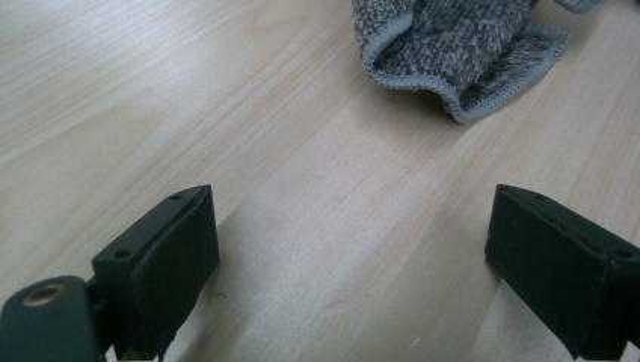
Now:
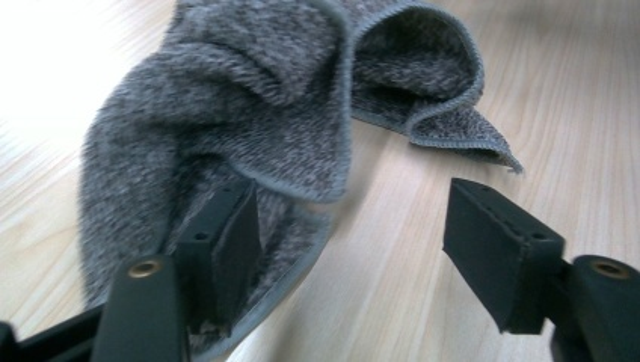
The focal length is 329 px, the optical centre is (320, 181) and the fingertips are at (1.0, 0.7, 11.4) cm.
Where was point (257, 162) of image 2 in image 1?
out of view
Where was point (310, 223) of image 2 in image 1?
[543, 39]
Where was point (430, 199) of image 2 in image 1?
out of view
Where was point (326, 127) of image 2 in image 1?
out of view
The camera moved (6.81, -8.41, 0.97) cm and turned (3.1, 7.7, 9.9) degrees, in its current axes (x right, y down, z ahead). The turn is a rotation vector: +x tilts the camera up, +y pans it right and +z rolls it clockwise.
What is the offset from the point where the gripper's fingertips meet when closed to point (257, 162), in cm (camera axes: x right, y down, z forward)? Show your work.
In image 1: out of view, so can't triangulate
Depth by eye ≈ 14.0 cm
Right of the camera = (x - centre x) · depth / focal length = (257 - 320) · 14.0 / 329 = -2.7 cm
Down from the camera = (y - centre y) · depth / focal length = (162 - 181) · 14.0 / 329 = -0.8 cm
From the fingertips = (right, down, depth) - fingertips = (-2.7, -0.8, 14.0) - (1.0, 0.7, 11.4) = (-3.7, -1.5, 2.6) cm
Is that point where the fingertips would close? no
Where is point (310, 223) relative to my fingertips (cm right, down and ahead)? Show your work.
In image 1: (543, 39)
Lens distortion: small
Corrected for the turn = (543, 39) rotated by (-3.1, -7.7, -9.9) degrees = (457, 40)
Parallax in y = 40 - 223 = -183 px
Pixels from centre = 40 - 181 = -141 px
Depth = (focal length · move down - pixels from centre · move ahead) / parallax = (329 · (-8.41) - (-141) · 0.97) / (-183) = (-2766.89 - (-136.77)) / (-183) = -2630.12 / (-183) = 14.4 cm
Right of the camera = (x - centre x) · depth / focal length = (310 - 320) · 14.4 / 329 = -0.4 cm
Down from the camera = (y - centre y) · depth / focal length = (223 - 181) · 14.4 / 329 = 1.8 cm
From the fingertips = (right, down, depth) - fingertips = (-0.4, 1.8, 14.4) - (1.0, 0.7, 11.4) = (-1.4, 1.1, 3.0) cm
Is that point where the fingertips would close? no
